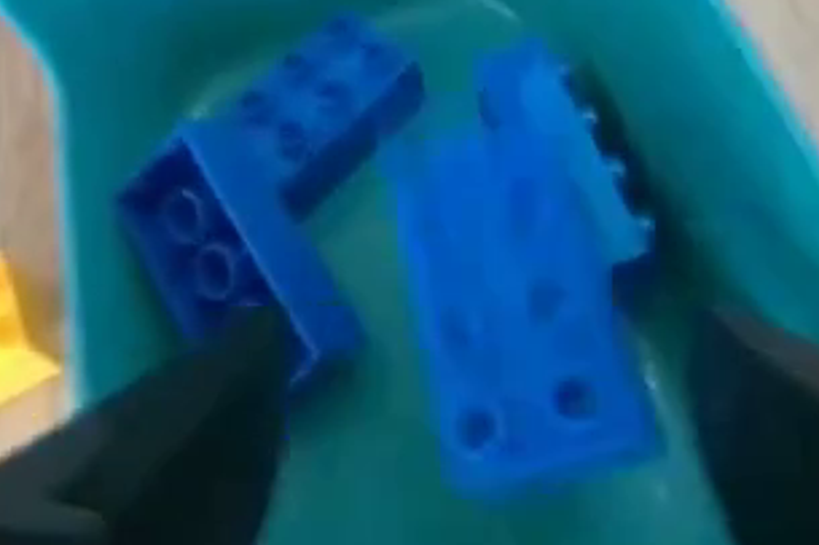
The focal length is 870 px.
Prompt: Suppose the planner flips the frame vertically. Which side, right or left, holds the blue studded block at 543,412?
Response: right

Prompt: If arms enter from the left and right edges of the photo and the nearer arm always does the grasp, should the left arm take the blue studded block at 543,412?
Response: no

